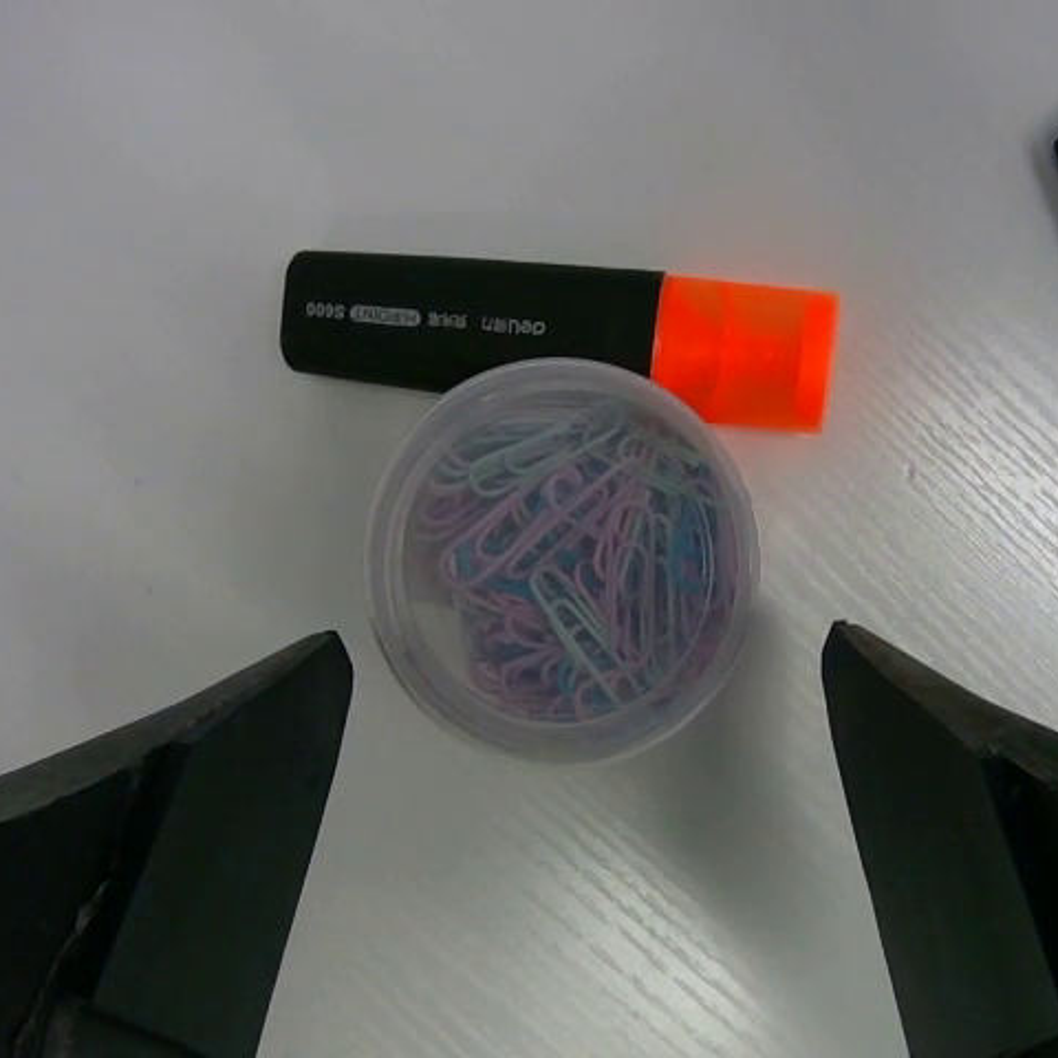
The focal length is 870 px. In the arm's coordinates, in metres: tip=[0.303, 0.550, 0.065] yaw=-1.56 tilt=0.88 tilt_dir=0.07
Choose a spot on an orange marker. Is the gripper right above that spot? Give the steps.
Orange marker: at (739, 351)
Going straight down, the gripper lands at: (584, 648)
Offset right in the image ≈ 0.028 m
Offset up in the image ≈ 0.052 m
Image right, in the arm's axes = (cos(yaw), sin(yaw)) = (cos(-1.56), sin(-1.56)) = (0.011, -1.000)
Image up, in the arm's axes = (-sin(yaw), cos(yaw)) = (1.000, 0.011)
Move = offset right × image right + offset up × image up = 0.028 × (0.011, -1.000) + 0.052 × (1.000, 0.011) = (0.052, -0.027) m
Goal = tip + move = (0.303, 0.550) + (0.052, -0.027) = (0.355, 0.523) m
Distance to move = √(0.052² + (-0.027)²) = 0.059 m
Lined up (within 0.02 m)? 0.059 ≥ 0.02, so no
